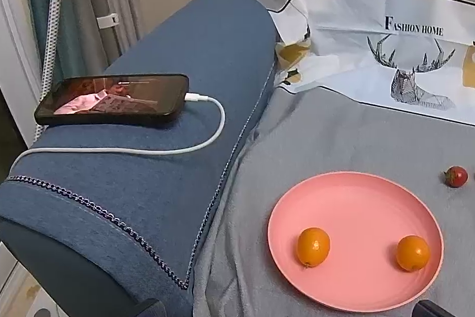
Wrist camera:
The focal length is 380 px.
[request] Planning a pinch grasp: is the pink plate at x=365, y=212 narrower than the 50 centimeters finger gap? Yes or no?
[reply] Yes
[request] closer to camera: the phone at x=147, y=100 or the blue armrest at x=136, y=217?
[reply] blue armrest
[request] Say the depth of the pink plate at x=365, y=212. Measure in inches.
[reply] 18.1
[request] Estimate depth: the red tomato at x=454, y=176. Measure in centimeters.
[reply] 49.9
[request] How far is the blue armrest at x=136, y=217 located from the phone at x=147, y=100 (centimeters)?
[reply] 12.5
